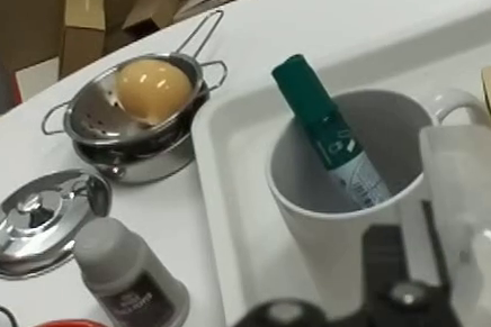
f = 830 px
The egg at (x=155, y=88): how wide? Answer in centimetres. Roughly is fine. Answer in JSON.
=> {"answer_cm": 5}
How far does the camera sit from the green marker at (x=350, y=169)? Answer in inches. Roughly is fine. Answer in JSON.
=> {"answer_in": 15}
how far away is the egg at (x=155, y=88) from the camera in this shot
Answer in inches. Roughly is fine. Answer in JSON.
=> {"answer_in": 22}
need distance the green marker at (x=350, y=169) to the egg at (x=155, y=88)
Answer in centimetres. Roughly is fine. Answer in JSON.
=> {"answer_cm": 22}
